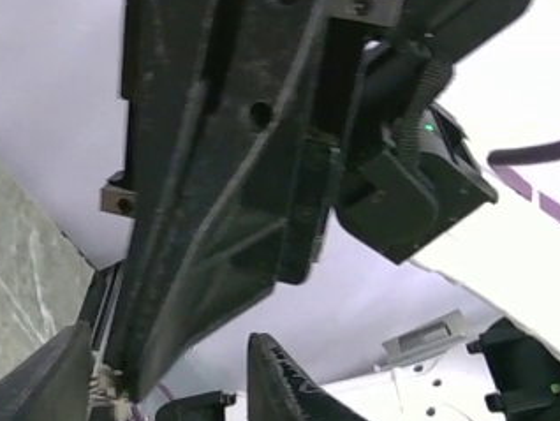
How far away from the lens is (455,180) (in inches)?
12.89

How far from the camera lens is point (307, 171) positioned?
0.708 feet

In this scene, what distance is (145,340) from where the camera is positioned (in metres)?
0.16

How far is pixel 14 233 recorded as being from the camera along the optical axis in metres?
0.63

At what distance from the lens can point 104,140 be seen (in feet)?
2.27

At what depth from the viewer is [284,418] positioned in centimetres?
9.7

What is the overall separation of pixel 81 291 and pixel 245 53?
556mm

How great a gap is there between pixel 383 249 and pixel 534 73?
40.9 cm

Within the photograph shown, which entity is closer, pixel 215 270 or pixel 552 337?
pixel 215 270

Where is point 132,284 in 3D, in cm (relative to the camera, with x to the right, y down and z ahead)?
(-3.7, 1.8, 16.8)

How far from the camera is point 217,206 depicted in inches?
7.03

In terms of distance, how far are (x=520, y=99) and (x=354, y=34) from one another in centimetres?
52.2

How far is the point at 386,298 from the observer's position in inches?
33.27

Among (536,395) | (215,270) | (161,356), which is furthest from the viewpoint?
(536,395)

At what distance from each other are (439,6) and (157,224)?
15.2cm

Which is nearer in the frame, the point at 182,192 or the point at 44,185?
the point at 182,192

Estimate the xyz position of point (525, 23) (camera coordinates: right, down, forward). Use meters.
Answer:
(0.212, -0.162, 0.643)

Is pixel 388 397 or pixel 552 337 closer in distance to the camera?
pixel 552 337

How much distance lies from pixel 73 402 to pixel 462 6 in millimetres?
228

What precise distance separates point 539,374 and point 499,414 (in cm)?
3.8

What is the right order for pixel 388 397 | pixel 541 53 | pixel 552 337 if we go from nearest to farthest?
1. pixel 552 337
2. pixel 388 397
3. pixel 541 53

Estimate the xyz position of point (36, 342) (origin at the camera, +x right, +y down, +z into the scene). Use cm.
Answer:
(-21.8, 11.8, 59.1)

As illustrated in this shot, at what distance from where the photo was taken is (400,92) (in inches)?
11.60
